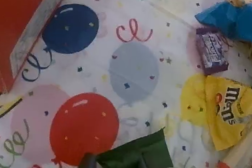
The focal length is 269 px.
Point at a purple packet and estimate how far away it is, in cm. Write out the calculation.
Position in the image: (211, 50)
Opposite edges: (205, 27), (216, 72)
Apparent size = √((216 − 205)² + (72 − 27)²) = 46 px
Actual size ≈ 3.9 cm
Distance = focal length × actual size ÷ apparent size = 269 × 3.9 ÷ 46 = 22.8 cm
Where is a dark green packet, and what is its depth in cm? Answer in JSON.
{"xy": [135, 158], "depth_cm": 17.1}
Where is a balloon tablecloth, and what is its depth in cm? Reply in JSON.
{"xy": [89, 53], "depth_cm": 18.7}
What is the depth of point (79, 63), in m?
0.183
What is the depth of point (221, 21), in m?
0.217
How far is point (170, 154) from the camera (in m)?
0.187
